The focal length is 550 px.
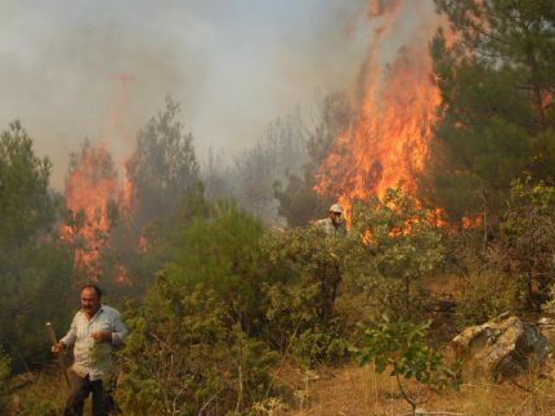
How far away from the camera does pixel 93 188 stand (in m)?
30.7

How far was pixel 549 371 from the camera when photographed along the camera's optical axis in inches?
233

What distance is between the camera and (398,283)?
7.73 meters

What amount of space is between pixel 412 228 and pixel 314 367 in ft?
8.03

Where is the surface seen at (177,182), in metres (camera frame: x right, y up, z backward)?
(-5.67, 1.47, -31.73)

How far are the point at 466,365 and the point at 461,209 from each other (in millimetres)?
7014

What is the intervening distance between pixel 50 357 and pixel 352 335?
695cm

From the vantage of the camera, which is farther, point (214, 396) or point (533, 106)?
point (533, 106)

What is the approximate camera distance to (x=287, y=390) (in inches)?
276

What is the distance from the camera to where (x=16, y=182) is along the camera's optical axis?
516 inches

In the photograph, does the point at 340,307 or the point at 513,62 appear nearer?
the point at 340,307

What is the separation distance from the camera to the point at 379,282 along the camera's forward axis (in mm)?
7722

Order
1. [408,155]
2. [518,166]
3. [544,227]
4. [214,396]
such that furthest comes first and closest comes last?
1. [408,155]
2. [518,166]
3. [544,227]
4. [214,396]

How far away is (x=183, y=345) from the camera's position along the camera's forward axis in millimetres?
7396

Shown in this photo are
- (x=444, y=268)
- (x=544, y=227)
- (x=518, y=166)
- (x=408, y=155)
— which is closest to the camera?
(x=544, y=227)

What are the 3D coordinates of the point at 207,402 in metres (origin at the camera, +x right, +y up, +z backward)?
(-0.74, -2.09, -6.06)

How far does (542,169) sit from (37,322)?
1127cm

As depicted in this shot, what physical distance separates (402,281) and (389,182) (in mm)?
11036

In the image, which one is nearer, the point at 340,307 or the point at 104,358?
the point at 104,358

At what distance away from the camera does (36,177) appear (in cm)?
1355

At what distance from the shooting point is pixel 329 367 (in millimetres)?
7931

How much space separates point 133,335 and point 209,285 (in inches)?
73.4

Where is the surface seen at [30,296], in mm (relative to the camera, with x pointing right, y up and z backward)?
(-5224, -1878, -12083)
